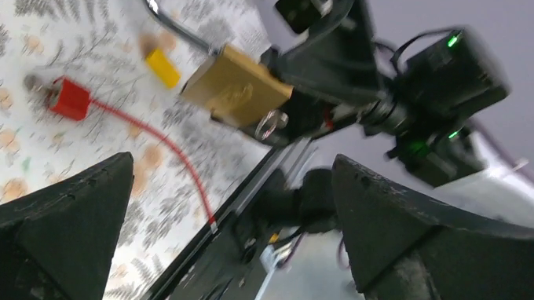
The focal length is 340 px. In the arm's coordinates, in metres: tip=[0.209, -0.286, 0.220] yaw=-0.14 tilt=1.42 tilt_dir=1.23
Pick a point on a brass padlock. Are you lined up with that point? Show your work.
Brass padlock: at (231, 87)
Where the gripper would land if it went straight down: (13, 212)
Offset right in the image ≈ 0.033 m
Offset up in the image ≈ 0.062 m
Image right, in the arm's axes = (cos(yaw), sin(yaw)) = (cos(-0.14), sin(-0.14)) = (0.990, -0.140)
Image up, in the arm's axes = (-sin(yaw), cos(yaw)) = (0.140, 0.990)
Move = offset right · image right + offset up · image up = 0.033 · (0.990, -0.140) + 0.062 · (0.140, 0.990) = (0.041, 0.057) m
Goal = tip + move = (0.209, -0.286) + (0.041, 0.057) = (0.250, -0.229) m
Distance to move = √(0.041² + 0.057²) = 0.070 m
Lined up (within 0.02 m)? 0.070 ≥ 0.02, so no
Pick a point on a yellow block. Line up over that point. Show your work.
Yellow block: at (162, 67)
Where the gripper would land if it went straight down: (13, 212)
Offset right in the image ≈ 0.121 m
Offset up in the image ≈ 0.199 m
Image right, in the arm's axes = (cos(yaw), sin(yaw)) = (cos(-0.14), sin(-0.14)) = (0.990, -0.140)
Image up, in the arm's axes = (-sin(yaw), cos(yaw)) = (0.140, 0.990)
Move = offset right · image right + offset up · image up = 0.121 · (0.990, -0.140) + 0.199 · (0.140, 0.990) = (0.148, 0.180) m
Goal = tip + move = (0.209, -0.286) + (0.148, 0.180) = (0.357, -0.106) m
Distance to move = √(0.148² + 0.180²) = 0.233 m
Lined up to begin with (within 0.02 m)? 0.233 ≥ 0.02, so no
